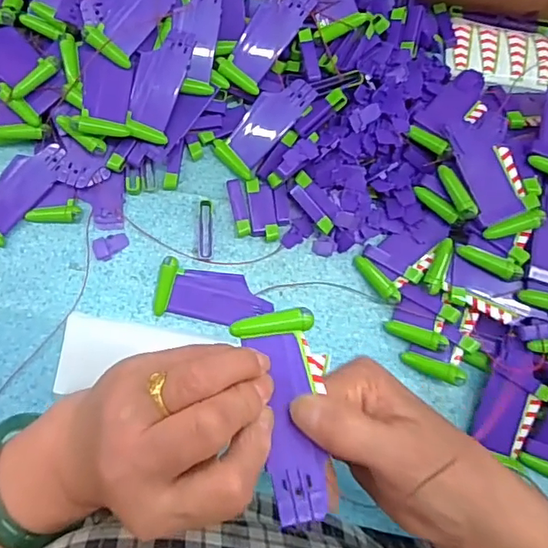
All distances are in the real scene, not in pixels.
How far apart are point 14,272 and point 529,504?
34.8 centimetres

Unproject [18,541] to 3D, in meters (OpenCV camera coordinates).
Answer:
(-0.132, 0.130, 0.274)

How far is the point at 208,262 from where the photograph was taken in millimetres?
396

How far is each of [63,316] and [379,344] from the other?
0.786 feet

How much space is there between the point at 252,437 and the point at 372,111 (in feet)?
0.855

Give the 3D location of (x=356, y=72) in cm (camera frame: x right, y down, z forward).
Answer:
(6.3, -15.8, 37.4)

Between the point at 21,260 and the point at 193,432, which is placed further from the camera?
the point at 21,260

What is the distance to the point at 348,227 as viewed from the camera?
15.80 inches

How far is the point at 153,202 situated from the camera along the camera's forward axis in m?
0.392

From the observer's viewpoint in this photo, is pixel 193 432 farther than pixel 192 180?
No

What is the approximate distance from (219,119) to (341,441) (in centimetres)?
25.2

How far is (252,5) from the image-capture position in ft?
1.212

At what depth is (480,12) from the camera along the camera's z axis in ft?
1.429

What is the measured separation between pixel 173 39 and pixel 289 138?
0.390ft

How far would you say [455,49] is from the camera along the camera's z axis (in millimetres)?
427

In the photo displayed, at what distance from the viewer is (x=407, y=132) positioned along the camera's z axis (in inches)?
15.55

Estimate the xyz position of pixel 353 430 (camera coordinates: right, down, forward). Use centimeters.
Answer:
(3.2, 6.3, 24.4)

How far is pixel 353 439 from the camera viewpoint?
0.798 feet

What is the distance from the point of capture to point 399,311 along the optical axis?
408 mm

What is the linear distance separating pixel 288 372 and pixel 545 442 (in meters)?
0.240

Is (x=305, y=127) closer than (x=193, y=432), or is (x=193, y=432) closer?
(x=193, y=432)
